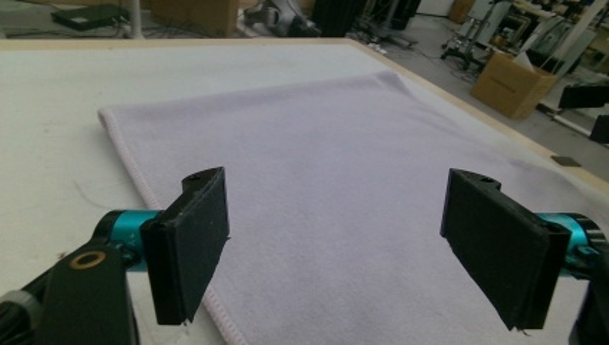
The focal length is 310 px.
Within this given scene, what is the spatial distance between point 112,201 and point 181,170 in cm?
4.8

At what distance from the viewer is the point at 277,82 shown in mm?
372

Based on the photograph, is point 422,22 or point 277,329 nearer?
point 277,329

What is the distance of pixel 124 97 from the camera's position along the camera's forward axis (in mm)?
270

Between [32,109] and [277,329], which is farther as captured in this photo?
[32,109]

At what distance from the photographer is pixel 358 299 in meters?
0.175

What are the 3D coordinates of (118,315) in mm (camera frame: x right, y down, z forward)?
(-29, 22, 48)

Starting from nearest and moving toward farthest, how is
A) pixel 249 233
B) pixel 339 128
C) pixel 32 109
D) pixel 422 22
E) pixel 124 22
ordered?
pixel 249 233 < pixel 32 109 < pixel 339 128 < pixel 124 22 < pixel 422 22

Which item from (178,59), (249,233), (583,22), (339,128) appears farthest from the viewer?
(583,22)

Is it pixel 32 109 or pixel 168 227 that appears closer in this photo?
pixel 168 227

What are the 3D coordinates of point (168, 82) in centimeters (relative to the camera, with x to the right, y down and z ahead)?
(-13.4, -8.8, 30.8)

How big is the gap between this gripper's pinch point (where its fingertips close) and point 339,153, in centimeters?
17.8

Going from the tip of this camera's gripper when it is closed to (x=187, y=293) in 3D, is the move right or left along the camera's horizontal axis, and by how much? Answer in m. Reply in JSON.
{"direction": "left", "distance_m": 0.036}

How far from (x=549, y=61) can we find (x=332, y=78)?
3.247 meters

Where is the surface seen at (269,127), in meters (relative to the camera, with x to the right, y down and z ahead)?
(-0.032, -0.041, 0.290)

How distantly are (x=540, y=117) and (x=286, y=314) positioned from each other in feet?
10.832

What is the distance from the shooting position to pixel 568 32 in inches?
108.28

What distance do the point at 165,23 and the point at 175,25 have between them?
66mm

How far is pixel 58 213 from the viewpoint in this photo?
0.556ft

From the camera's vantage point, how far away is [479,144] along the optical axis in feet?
1.282

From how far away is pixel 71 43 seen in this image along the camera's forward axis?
31.9 cm

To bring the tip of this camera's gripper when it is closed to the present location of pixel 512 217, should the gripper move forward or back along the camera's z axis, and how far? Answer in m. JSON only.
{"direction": "back", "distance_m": 0.042}

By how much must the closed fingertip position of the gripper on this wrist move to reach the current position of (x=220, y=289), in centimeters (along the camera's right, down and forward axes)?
(-5.3, 5.4, 4.7)

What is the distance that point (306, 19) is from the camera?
88.95 inches

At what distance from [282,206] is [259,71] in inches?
9.02

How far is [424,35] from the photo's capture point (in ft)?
13.041

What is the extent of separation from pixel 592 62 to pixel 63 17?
463.5 centimetres
